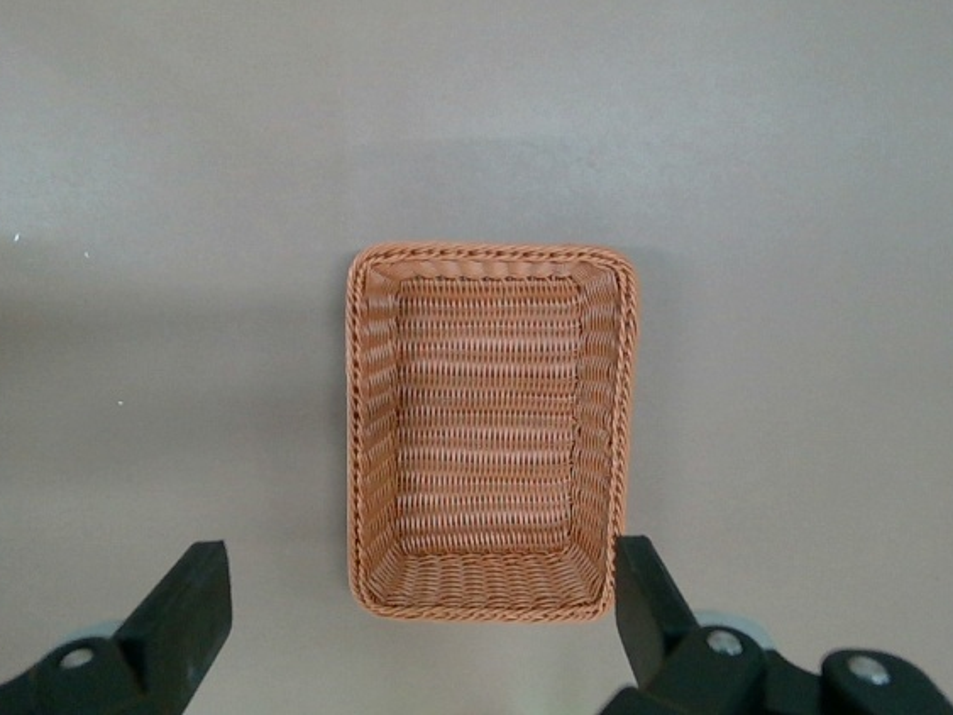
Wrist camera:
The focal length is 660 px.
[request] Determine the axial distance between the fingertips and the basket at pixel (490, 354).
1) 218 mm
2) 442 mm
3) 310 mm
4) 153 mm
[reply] 2) 442 mm
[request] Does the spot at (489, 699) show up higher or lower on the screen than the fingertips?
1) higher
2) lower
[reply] 2) lower
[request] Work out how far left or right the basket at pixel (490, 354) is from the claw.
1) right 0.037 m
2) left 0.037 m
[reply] 1) right 0.037 m
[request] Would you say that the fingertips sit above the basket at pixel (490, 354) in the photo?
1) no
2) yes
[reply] 1) no
